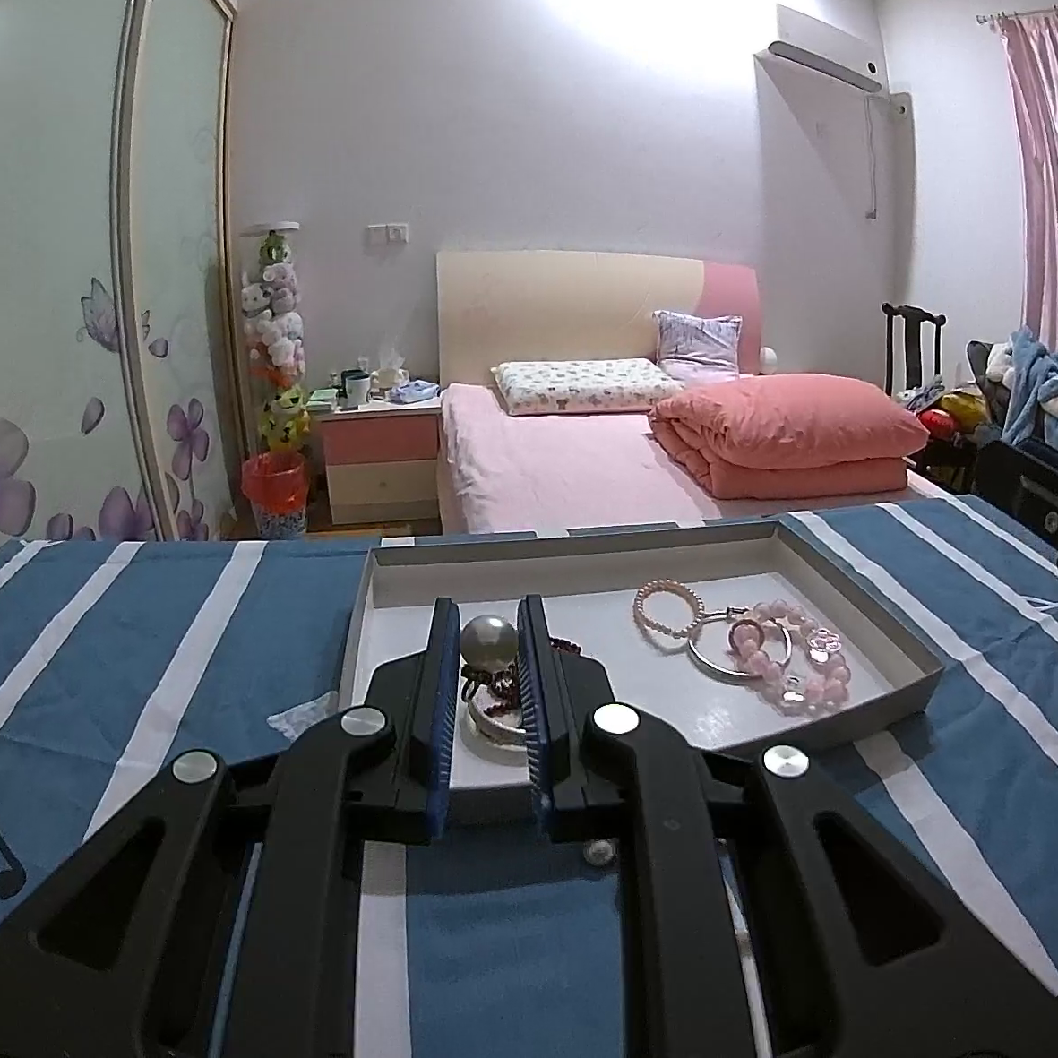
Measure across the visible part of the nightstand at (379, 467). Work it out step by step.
Real size ≈ 46.3 cm
Opposite edges: (376, 399), (383, 521)
Size in the image = √((383 − 376)² + (521 − 399)²) = 122 px
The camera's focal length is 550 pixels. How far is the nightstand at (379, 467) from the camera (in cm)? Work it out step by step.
Depth = focal length × real size / size in the image = 550 × 46.3 / 122 = 208.7 cm
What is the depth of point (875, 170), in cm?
215.0
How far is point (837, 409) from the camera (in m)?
1.196
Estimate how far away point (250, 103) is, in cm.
175.8
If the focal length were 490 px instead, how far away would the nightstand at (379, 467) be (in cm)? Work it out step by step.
Depth = focal length × real size / size in the image = 490 × 46.3 / 122 = 186.0 cm
